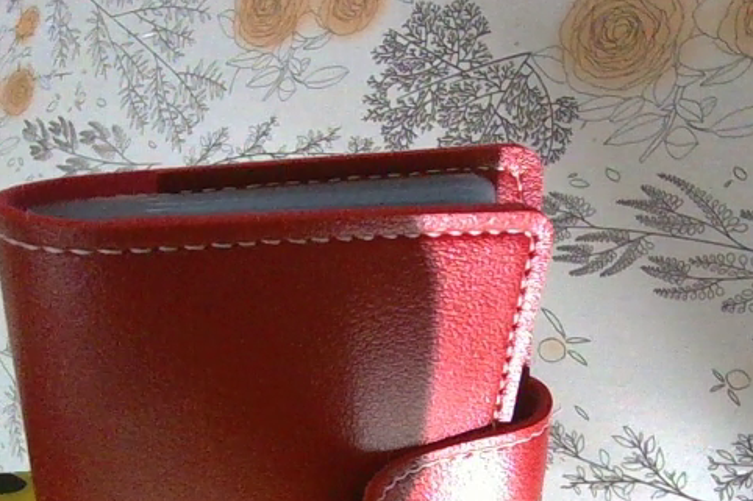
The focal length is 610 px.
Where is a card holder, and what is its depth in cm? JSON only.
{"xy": [256, 375], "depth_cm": 8.0}
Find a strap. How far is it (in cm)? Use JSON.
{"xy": [483, 469], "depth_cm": 9.4}
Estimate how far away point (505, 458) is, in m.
0.094
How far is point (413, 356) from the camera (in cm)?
8.4
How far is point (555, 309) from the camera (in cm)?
19.5
